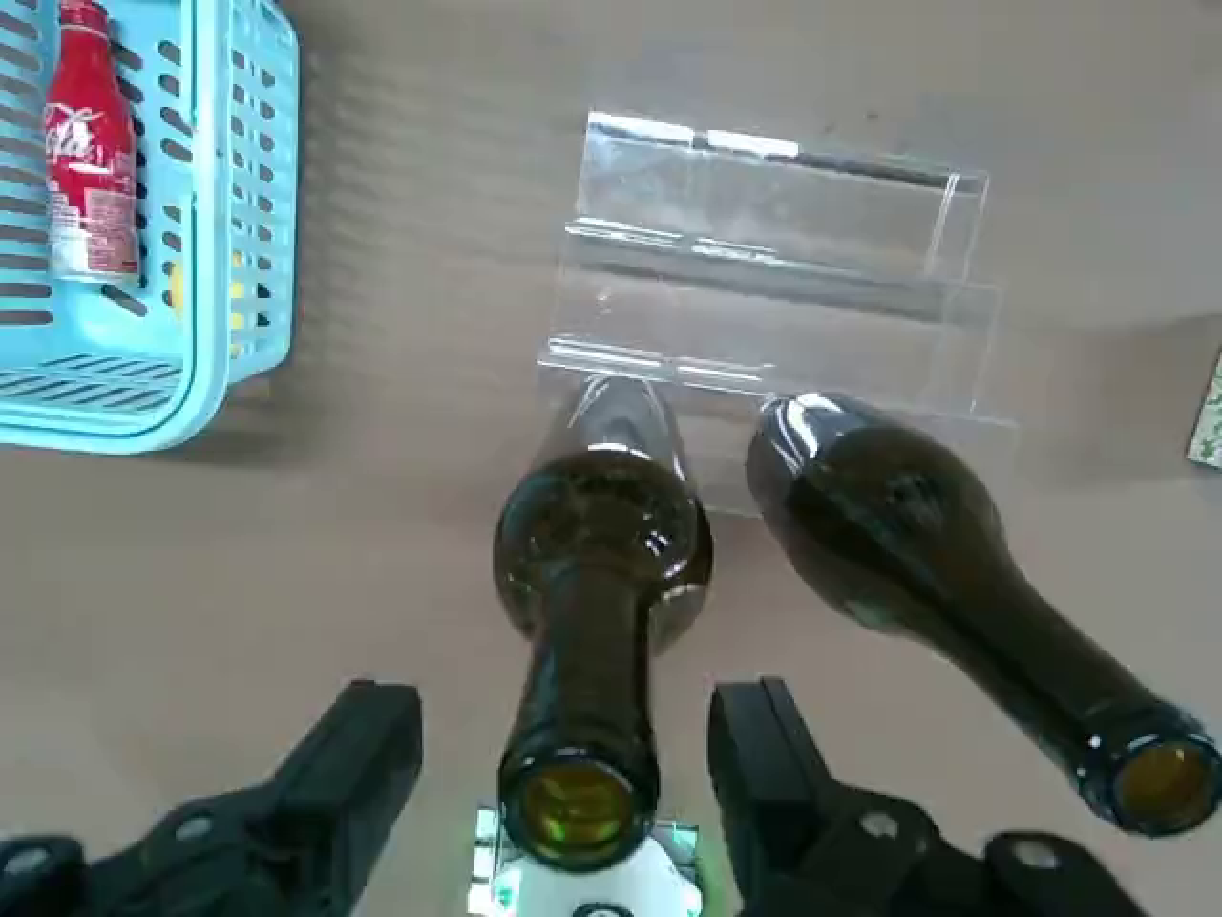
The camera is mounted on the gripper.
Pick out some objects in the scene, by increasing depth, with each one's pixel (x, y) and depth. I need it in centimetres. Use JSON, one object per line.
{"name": "dark glass bottle", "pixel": [604, 551], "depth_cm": 20.4}
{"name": "dark glass bottle", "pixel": [875, 514], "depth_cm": 27.7}
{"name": "light blue plastic basket", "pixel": [210, 86], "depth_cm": 37.0}
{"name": "red bottle", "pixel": [88, 125], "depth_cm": 49.3}
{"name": "clear acrylic rack", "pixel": [730, 272], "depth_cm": 55.9}

